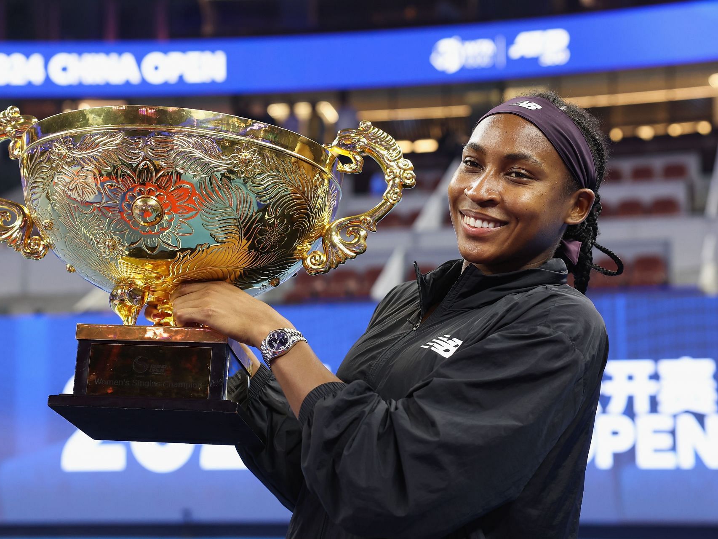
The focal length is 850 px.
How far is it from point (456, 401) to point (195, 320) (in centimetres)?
33

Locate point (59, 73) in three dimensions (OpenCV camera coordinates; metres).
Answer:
(-2.95, -1.92, 8.33)

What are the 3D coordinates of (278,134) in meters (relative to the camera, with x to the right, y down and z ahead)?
(-0.10, -0.17, 1.05)

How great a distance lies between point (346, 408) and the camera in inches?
33.3

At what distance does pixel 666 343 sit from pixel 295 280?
2.40 meters

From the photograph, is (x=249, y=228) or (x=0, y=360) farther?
(x=0, y=360)

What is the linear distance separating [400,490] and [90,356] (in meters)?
0.44

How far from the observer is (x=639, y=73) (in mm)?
10605

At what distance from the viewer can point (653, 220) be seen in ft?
17.1

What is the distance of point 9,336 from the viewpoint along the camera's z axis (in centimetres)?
392

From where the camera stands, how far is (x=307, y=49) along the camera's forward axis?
8.56 m

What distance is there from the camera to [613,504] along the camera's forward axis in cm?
348

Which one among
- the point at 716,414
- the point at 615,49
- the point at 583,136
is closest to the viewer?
the point at 583,136

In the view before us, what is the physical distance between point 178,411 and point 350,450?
0.27m

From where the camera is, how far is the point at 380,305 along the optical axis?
1222 mm

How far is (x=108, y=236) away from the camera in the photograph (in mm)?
1036

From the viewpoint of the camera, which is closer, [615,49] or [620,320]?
[620,320]

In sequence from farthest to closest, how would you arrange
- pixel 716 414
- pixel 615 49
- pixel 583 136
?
1. pixel 615 49
2. pixel 716 414
3. pixel 583 136

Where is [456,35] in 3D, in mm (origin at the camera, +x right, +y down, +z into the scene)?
(935, -2253, 8209)

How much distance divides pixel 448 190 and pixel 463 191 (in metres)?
0.04

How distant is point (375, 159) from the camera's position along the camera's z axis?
1162 millimetres

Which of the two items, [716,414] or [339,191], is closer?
[339,191]

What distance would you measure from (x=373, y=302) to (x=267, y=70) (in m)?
5.29
